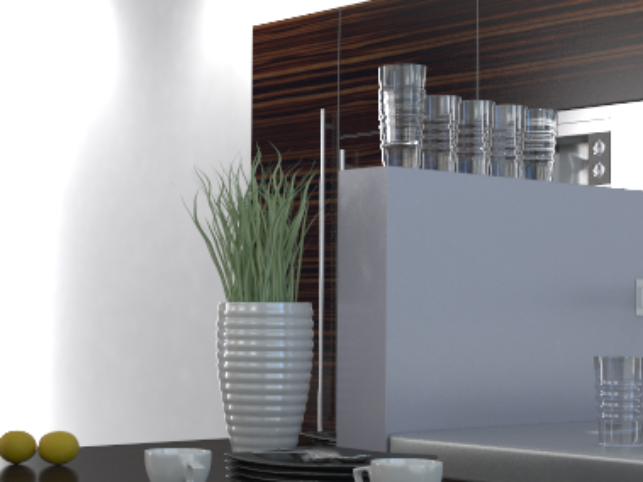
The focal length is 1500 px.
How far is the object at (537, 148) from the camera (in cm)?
248.1
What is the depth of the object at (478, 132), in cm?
238.3
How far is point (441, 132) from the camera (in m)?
2.299
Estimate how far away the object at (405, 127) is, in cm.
228.4
